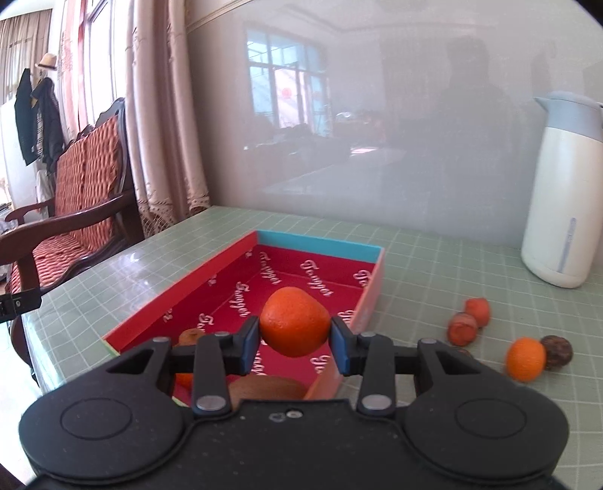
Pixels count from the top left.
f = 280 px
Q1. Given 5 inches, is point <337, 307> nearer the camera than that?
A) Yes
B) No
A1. B) No

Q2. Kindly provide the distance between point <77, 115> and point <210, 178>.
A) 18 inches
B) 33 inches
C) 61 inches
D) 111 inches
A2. C) 61 inches

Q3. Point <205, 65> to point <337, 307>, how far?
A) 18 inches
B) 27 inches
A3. B) 27 inches

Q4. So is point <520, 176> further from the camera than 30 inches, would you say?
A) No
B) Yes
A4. A) No

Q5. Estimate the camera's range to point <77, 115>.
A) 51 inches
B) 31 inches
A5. A) 51 inches

